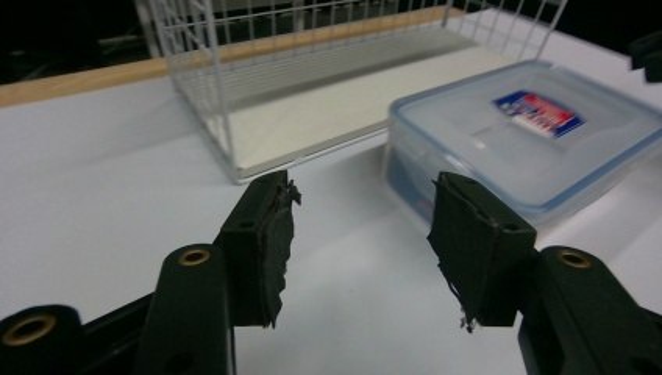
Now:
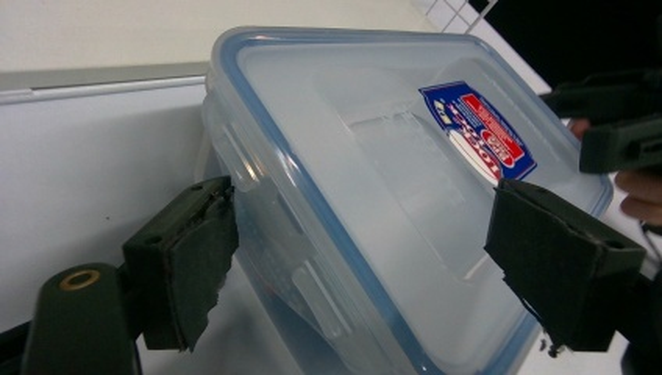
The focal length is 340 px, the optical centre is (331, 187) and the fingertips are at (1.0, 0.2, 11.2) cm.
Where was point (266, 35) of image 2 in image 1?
[407, 99]
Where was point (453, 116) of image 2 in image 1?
[516, 108]
